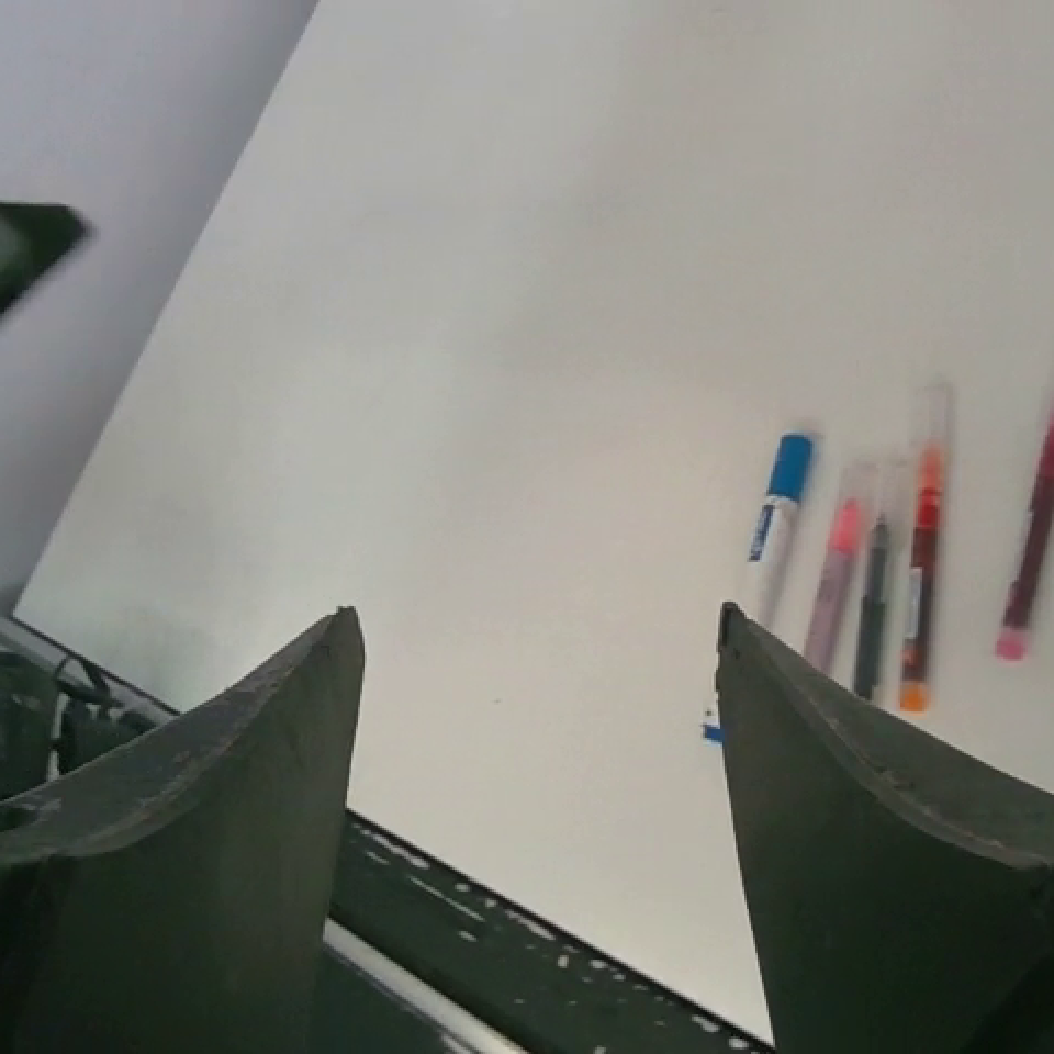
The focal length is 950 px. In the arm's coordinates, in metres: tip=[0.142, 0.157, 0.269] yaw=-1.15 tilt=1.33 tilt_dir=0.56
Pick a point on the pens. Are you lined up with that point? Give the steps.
Pens: pixel (923, 572)
Going straight down, the gripper lands at: (897, 807)
Gap right in the picture ≈ 0.023 m
Gap up in the picture ≈ 0.091 m
Picture right, in the arm's axes = (cos(yaw), sin(yaw)) = (cos(-1.15), sin(-1.15)) = (0.408, -0.913)
Picture up, in the arm's axes = (-sin(yaw), cos(yaw)) = (0.913, 0.408)
Move = gap right × picture right + gap up × picture up = 0.023 × (0.408, -0.913) + 0.091 × (0.913, 0.408) = (0.092, 0.016) m
New position = tip + move = (0.142, 0.157) + (0.092, 0.016) = (0.234, 0.173) m
Length of the move = √(0.092² + 0.016²) = 0.093 m
Lined up (within 0.02 m)? 0.093 ≥ 0.02, so no
